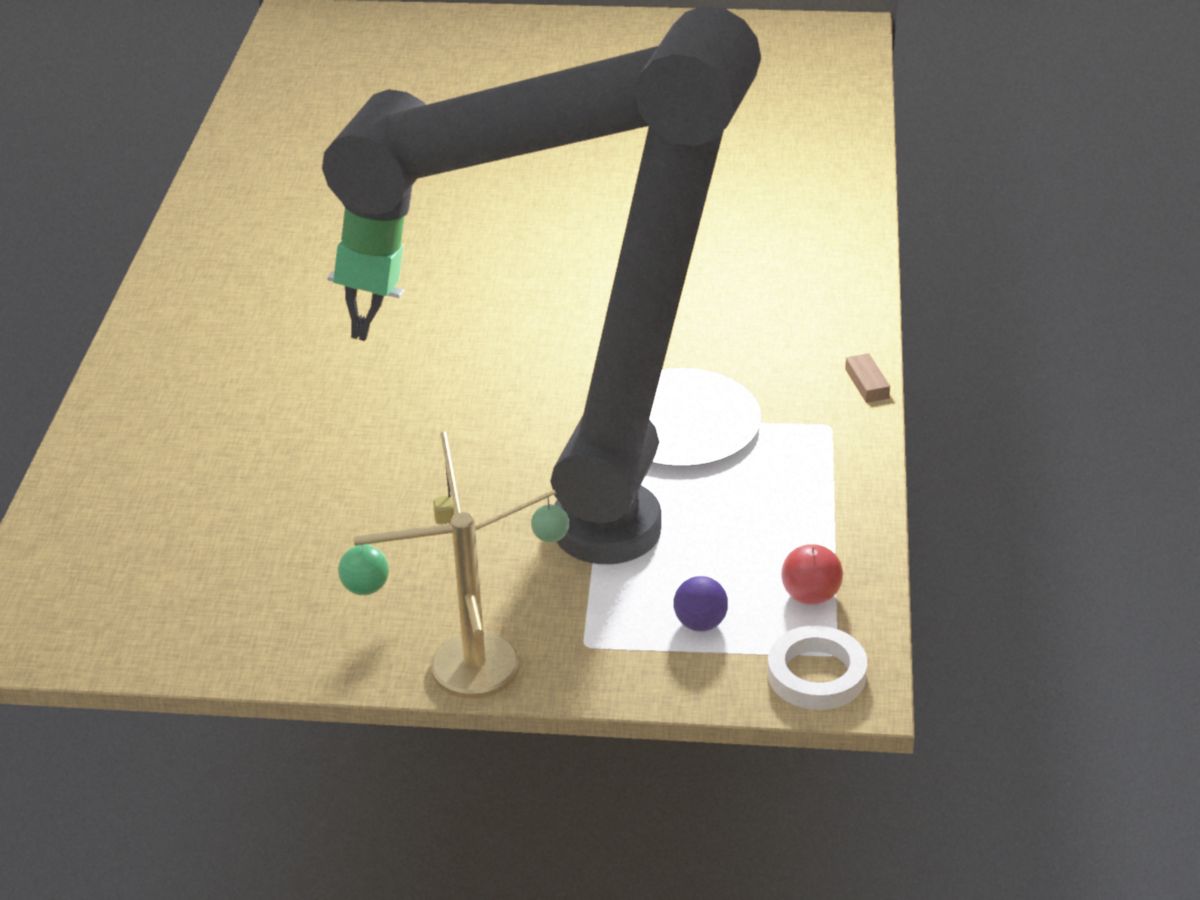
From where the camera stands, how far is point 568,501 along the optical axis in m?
2.501

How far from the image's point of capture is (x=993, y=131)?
499.7cm

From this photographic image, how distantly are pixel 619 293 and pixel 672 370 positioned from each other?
1.712 ft

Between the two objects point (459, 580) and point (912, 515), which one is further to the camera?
point (912, 515)

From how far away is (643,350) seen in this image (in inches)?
92.49

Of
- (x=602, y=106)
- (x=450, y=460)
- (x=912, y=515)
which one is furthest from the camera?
(x=912, y=515)

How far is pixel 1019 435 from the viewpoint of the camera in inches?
159.54

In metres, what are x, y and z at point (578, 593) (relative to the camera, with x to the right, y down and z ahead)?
(-0.026, 0.176, 2.499)

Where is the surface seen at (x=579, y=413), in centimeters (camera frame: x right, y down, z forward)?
(-2.8, -5.0, 278.4)

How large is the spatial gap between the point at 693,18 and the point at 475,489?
2.521ft

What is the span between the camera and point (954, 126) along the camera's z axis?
5021mm

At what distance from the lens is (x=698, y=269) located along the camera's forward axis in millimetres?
3056

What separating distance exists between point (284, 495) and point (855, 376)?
79.4cm

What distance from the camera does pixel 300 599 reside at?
250.2 cm

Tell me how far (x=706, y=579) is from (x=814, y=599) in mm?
135

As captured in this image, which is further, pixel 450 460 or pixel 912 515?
pixel 912 515

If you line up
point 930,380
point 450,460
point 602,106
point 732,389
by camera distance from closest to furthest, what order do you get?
point 602,106 → point 450,460 → point 732,389 → point 930,380

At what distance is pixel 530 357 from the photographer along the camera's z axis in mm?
2889

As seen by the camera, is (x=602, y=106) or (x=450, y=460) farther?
(x=450, y=460)

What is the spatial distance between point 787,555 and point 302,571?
0.603 m

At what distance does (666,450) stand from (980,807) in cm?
97.8

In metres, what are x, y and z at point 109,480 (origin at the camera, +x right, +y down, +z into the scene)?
(-0.647, 0.040, 2.693)

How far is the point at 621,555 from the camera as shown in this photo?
2.527 meters
